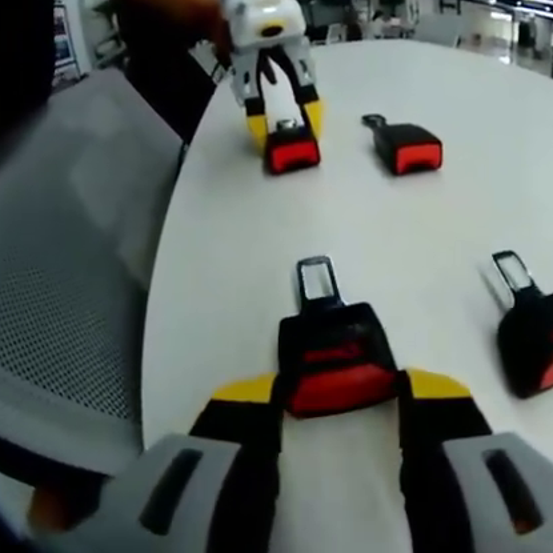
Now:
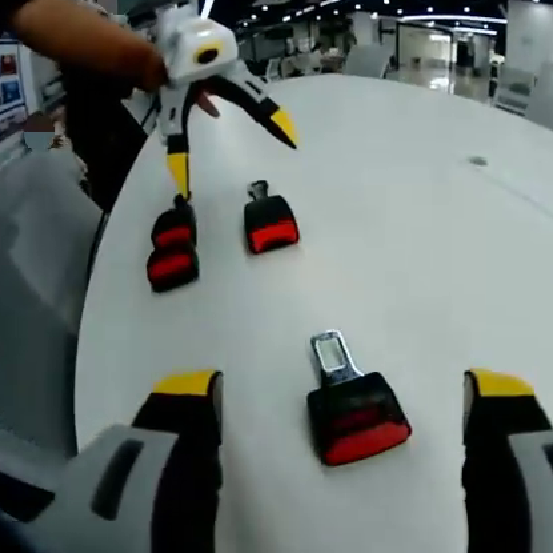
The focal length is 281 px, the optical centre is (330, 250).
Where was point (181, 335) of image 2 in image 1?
[318, 252]
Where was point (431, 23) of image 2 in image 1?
[492, 0]
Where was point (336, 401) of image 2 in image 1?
[545, 313]
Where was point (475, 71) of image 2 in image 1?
[536, 53]
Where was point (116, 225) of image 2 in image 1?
[201, 152]
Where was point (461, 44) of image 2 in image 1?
[523, 25]
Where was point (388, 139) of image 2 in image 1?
[486, 97]
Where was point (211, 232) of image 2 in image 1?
[331, 154]
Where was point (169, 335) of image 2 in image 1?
[300, 252]
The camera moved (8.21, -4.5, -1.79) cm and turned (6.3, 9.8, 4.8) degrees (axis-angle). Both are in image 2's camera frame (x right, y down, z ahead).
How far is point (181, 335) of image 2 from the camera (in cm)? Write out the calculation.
Same point in image 1: (318, 252)
Lens distortion: too large to triangulate
Depth ≈ 19.7 cm
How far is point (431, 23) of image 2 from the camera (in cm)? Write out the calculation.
Same point in image 1: (492, 0)
Lens distortion: too large to triangulate
Depth ≈ 420.7 cm
